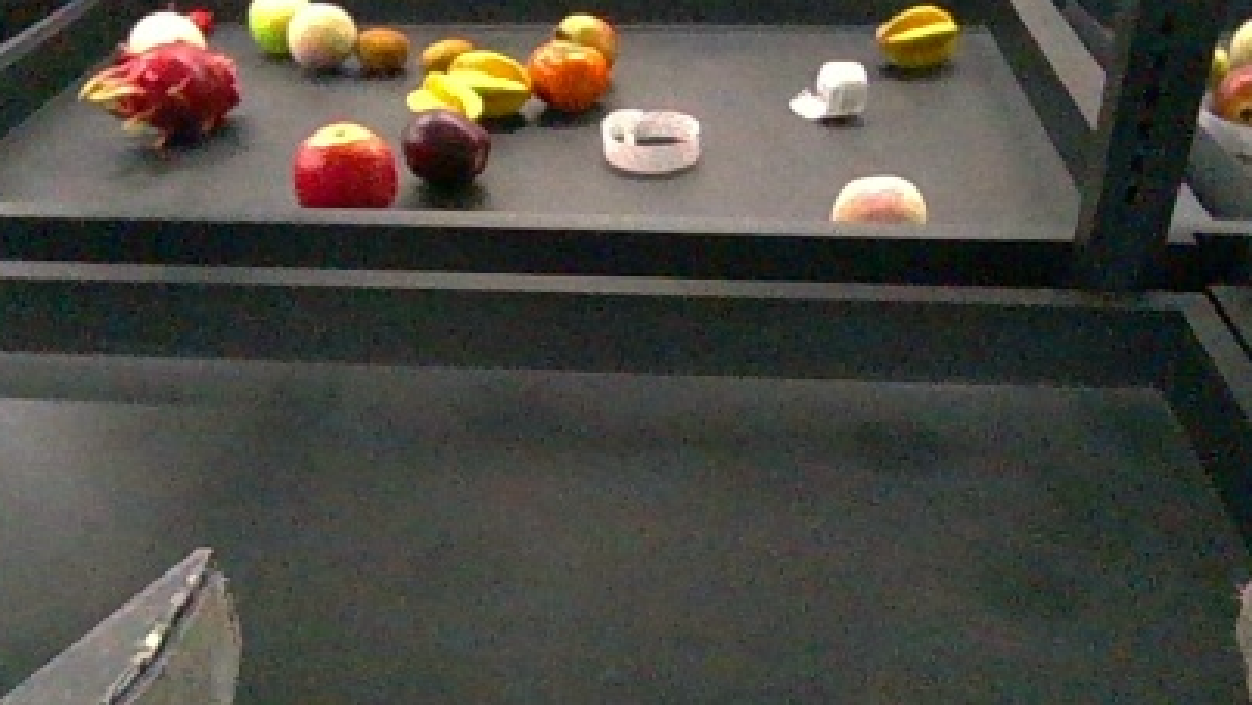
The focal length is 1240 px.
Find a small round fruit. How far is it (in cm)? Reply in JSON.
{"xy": [442, 147], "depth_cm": 116.5}
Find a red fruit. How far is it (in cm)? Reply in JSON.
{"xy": [175, 88], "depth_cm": 126.7}
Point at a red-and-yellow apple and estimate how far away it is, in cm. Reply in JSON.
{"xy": [346, 166], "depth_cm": 110.2}
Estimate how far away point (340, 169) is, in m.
1.10
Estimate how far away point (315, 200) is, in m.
1.11
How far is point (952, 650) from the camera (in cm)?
68.0
